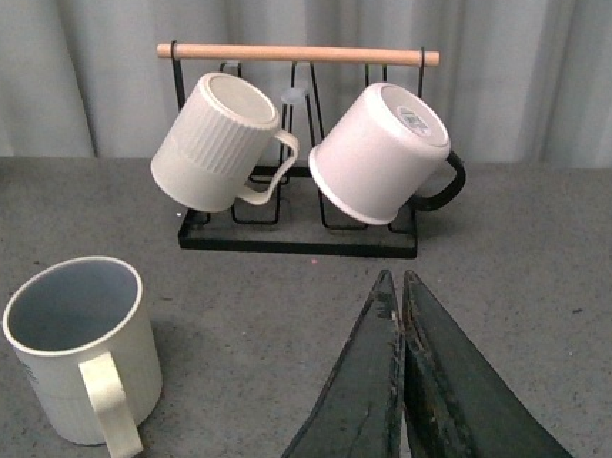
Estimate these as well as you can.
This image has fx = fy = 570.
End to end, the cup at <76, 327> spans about 12.3 centimetres.
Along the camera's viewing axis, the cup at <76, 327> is 40.0 centimetres out.
